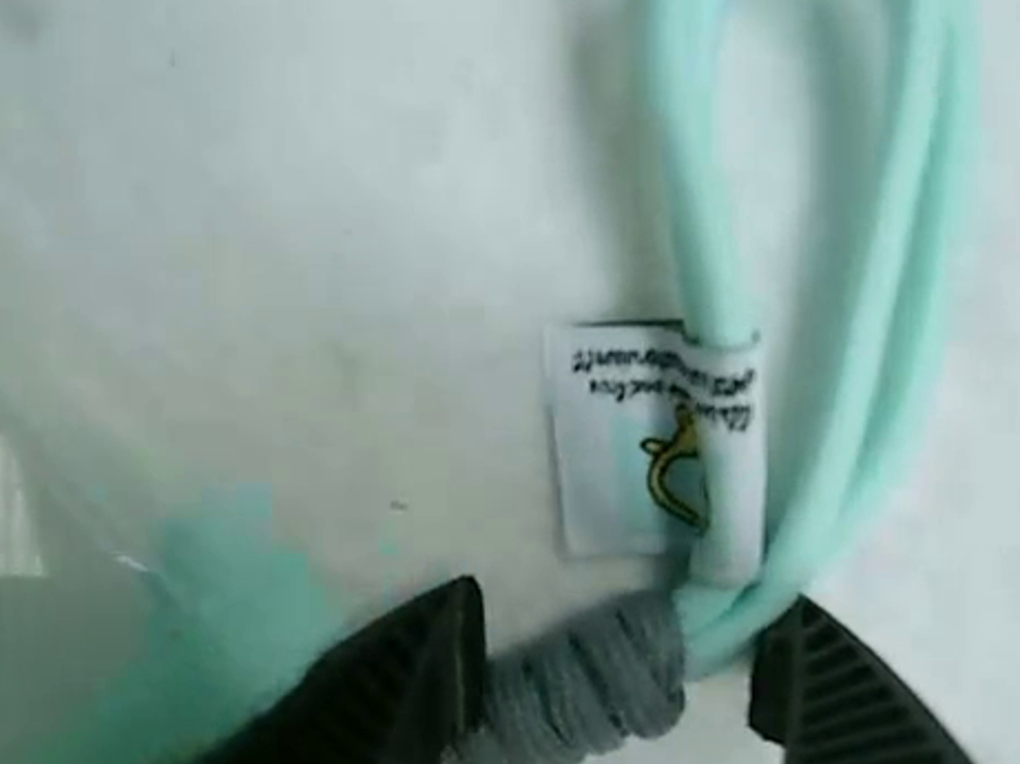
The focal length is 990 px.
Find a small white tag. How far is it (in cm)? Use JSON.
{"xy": [660, 415], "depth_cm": 13.6}
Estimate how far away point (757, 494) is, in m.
0.13
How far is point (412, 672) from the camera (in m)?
0.11
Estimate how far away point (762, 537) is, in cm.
14.0
